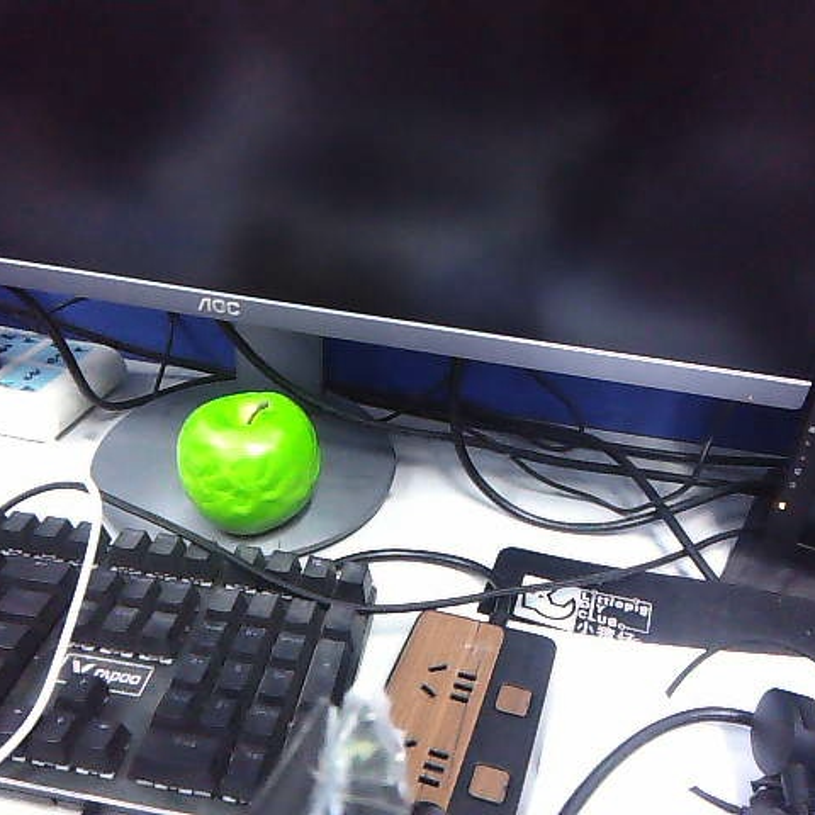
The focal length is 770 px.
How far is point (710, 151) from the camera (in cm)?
34.0
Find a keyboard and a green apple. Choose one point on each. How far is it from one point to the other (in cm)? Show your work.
Keyboard: at (191, 671), depth ≈ 33.8 cm
Green apple: at (248, 445), depth ≈ 41.5 cm
Offset across the image ≈ 9.5 cm
Depth offset = 41.5 − 33.8 = 7.7 cm
Distance = √(offset across the image² + depth offset²) = √(9.5² + 7.7²) = 12.2 cm
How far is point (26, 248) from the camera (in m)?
0.43
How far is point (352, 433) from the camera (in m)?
0.55
